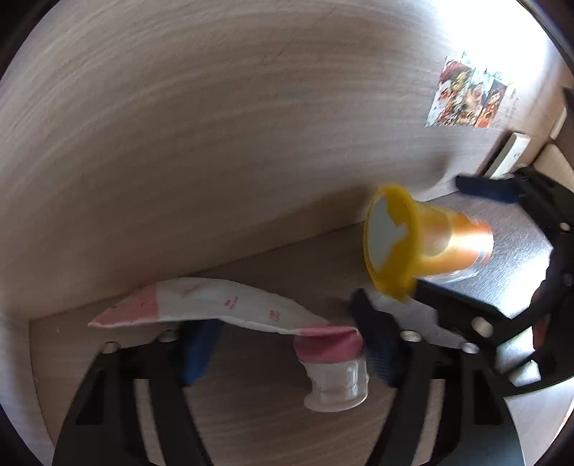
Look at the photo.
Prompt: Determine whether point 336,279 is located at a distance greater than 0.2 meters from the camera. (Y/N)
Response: N

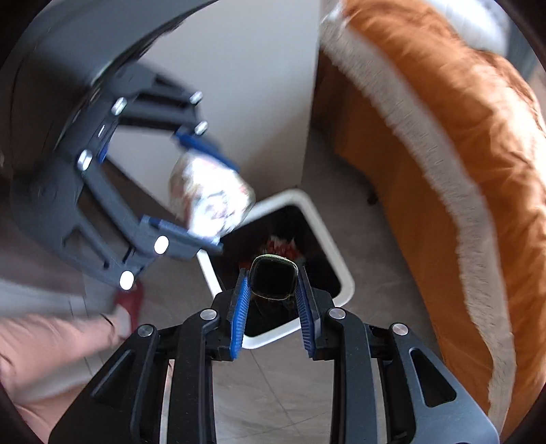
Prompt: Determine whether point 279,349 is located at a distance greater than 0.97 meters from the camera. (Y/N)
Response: N

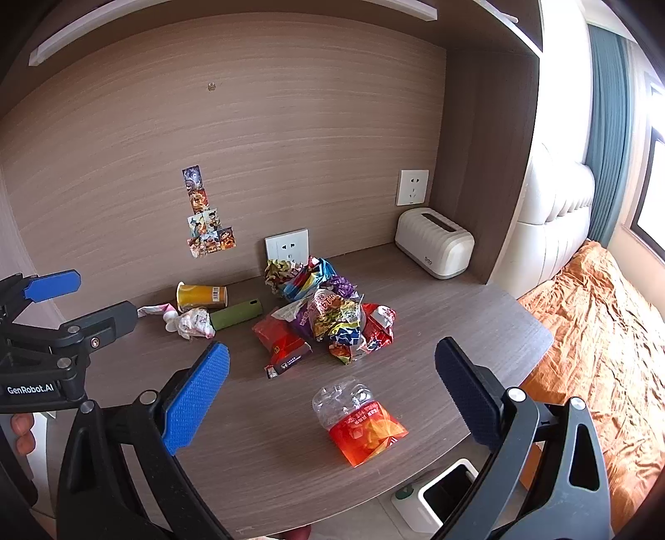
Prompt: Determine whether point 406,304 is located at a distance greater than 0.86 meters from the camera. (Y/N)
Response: N

